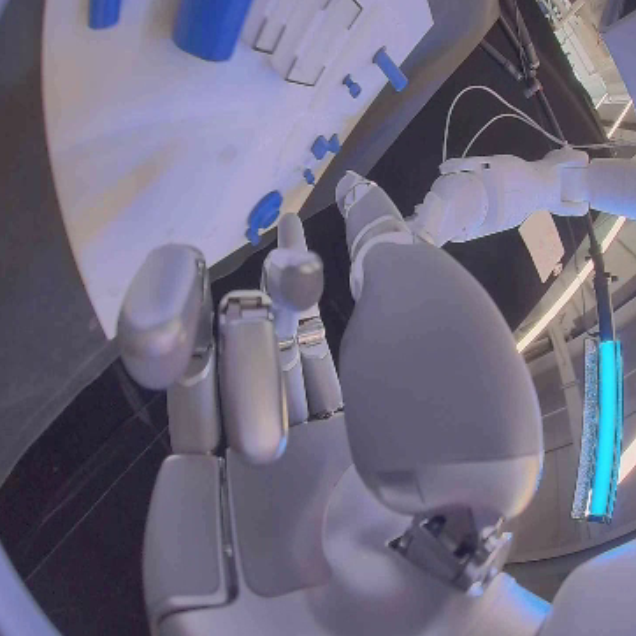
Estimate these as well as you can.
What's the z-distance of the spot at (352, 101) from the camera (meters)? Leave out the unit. 0.247
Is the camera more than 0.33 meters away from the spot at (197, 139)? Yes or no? no
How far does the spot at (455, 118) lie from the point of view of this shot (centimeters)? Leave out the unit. 50.5
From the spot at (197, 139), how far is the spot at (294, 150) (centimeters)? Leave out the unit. 14.3
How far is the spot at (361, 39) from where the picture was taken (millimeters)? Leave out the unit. 154
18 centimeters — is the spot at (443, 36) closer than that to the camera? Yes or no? no
